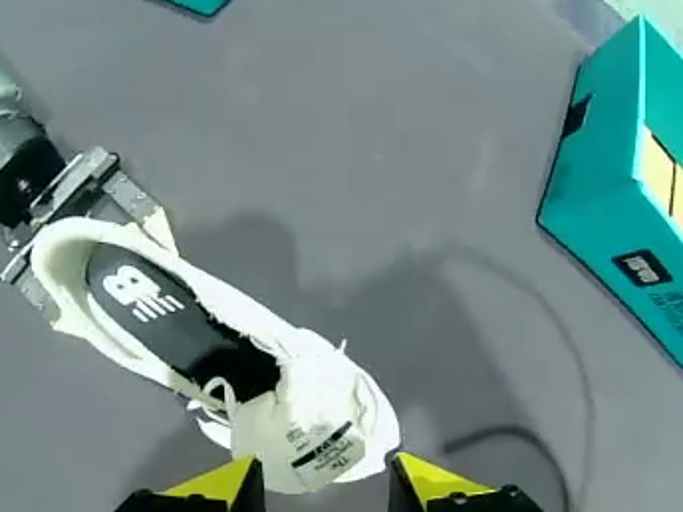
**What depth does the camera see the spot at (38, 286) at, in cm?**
26.3 cm.

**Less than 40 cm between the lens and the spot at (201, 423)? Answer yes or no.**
Yes.

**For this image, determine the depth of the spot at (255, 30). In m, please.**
0.386 m.

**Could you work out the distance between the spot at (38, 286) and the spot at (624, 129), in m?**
0.517 m.

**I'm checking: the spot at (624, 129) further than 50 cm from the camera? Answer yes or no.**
No.

